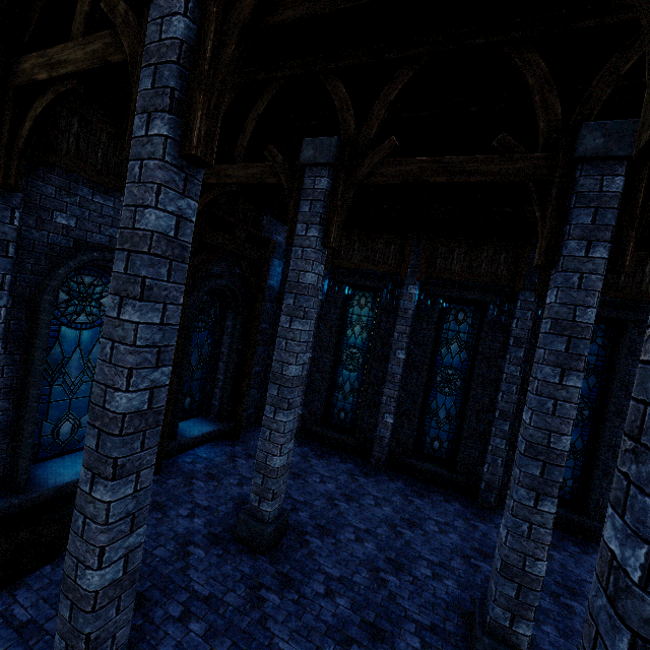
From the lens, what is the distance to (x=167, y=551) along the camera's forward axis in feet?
17.7

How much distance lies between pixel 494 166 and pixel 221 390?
8471 millimetres

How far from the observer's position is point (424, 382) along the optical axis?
31.2ft

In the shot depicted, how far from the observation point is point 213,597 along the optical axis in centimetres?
473

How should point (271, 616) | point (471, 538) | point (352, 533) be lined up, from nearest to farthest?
point (271, 616) < point (352, 533) < point (471, 538)

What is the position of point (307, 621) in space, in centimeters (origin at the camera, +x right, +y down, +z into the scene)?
(-25, 421, 462)

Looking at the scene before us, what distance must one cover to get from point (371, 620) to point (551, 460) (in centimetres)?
351

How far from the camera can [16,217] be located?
477 cm

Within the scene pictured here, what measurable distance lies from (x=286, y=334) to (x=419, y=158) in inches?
141

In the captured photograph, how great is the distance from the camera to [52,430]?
20.0 feet

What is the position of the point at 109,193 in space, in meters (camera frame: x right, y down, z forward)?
(-3.93, -2.39, 5.91)

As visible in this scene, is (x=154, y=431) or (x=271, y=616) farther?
(x=271, y=616)

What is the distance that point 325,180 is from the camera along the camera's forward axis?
5.53m

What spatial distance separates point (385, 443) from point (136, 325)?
27.7 feet

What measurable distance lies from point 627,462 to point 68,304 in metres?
7.72

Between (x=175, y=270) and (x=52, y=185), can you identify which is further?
(x=52, y=185)

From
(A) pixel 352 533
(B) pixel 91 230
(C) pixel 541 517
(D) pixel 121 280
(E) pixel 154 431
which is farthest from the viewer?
(A) pixel 352 533

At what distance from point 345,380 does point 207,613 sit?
23.3 ft

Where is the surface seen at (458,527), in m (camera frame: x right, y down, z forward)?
(3.09, 4.69, 7.53)

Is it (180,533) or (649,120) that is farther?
(180,533)

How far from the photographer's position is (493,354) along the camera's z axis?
888 centimetres

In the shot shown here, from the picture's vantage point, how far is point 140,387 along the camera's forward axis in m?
2.96

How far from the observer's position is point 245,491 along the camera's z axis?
24.6ft
